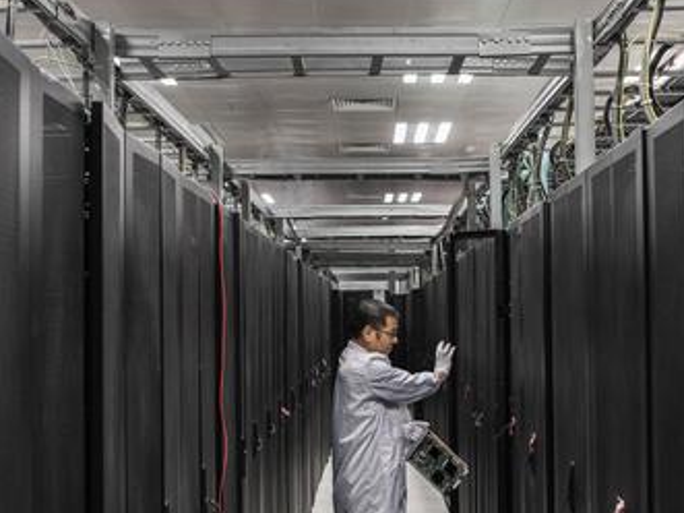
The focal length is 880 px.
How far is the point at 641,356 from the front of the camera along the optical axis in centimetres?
180

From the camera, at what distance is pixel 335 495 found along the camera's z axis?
3.73 metres

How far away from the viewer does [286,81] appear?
25.6 feet

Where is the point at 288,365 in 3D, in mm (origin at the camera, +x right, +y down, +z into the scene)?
(-320, 646, 5186)

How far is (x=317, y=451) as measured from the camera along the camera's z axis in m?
8.34

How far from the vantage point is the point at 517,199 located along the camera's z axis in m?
4.97

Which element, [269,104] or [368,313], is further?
[269,104]

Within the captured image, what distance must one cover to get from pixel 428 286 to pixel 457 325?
350cm

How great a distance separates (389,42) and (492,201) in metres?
2.19

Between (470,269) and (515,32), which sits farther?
(470,269)

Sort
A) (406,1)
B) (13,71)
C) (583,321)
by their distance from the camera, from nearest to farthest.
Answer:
(13,71), (583,321), (406,1)

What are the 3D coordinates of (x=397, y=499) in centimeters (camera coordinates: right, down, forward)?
(23, 101, 359)

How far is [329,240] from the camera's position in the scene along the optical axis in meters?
13.4

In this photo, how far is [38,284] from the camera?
127 cm

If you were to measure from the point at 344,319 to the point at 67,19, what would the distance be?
13306 mm

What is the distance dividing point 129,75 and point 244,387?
122 cm

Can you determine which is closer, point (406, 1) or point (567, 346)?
point (567, 346)

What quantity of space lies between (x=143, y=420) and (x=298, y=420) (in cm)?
428

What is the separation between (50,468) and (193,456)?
108 centimetres

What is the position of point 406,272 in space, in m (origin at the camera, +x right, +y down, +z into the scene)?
(1.55, 0.39, 21.50)

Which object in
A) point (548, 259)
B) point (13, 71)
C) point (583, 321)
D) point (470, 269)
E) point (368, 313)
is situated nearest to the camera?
point (13, 71)

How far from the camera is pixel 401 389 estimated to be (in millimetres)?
3610

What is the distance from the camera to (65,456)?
1.38 meters
